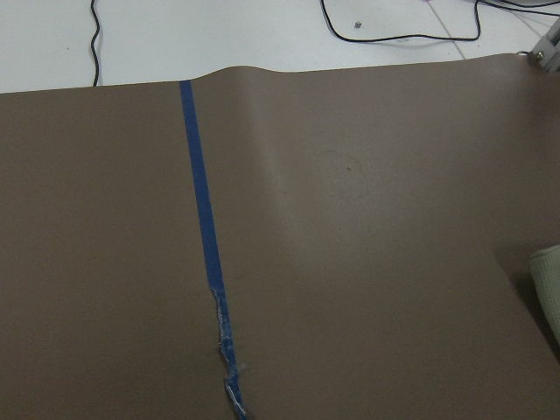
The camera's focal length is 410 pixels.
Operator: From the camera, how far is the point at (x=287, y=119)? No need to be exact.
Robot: 36 cm
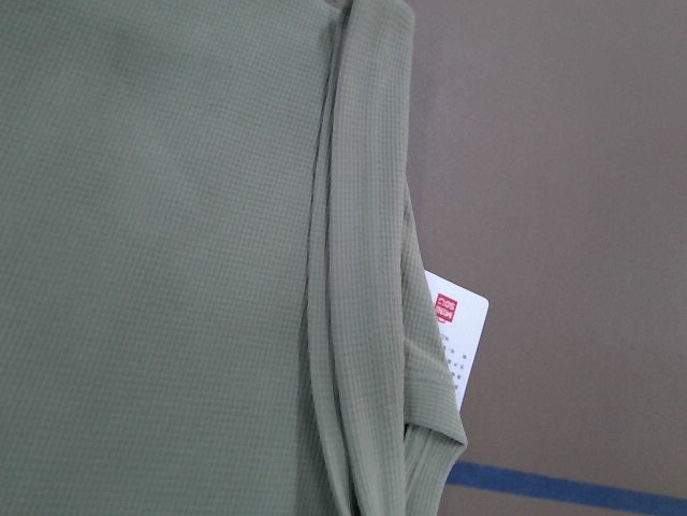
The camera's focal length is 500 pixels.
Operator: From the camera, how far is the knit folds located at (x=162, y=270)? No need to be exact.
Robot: 19 cm
